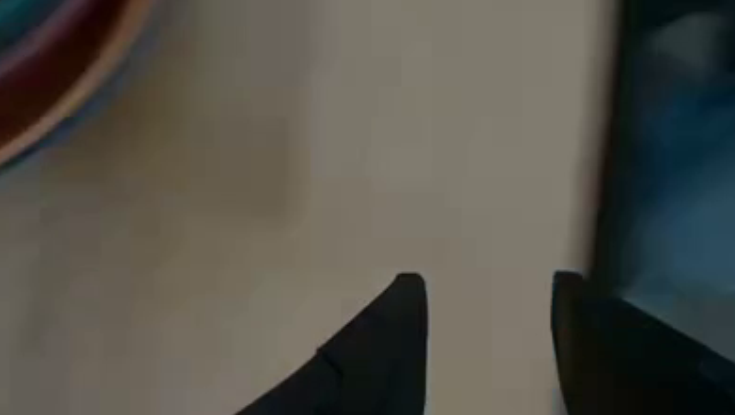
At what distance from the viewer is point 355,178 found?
0.239 metres

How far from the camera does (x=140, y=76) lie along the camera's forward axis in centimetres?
22.1

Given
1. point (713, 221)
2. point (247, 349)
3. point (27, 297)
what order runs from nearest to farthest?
point (27, 297) < point (247, 349) < point (713, 221)

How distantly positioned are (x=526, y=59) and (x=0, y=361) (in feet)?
0.721

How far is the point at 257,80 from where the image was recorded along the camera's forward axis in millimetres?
227

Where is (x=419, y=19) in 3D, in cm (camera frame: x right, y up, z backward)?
(2.1, 7.3, -23.5)

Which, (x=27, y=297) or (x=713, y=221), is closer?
(x=27, y=297)

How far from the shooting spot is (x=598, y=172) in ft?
0.845

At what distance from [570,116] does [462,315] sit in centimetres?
9.6

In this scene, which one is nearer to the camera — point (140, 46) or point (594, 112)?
point (140, 46)

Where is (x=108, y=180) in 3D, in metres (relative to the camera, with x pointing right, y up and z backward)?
(-0.088, 0.010, -0.221)

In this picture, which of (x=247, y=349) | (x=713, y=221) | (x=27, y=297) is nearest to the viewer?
(x=27, y=297)

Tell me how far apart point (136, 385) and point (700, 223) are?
38.2 centimetres

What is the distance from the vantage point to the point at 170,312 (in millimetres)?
231

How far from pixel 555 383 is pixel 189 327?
0.511 ft

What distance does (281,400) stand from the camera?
63 mm

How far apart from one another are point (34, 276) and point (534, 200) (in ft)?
0.611

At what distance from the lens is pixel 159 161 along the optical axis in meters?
0.225

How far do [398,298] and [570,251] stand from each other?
0.618 ft

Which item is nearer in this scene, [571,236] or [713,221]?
[571,236]

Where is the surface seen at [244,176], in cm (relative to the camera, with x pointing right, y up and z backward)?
(-4.5, 1.2, -23.1)

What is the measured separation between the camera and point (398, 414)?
0.218ft

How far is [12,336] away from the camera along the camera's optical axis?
218 millimetres
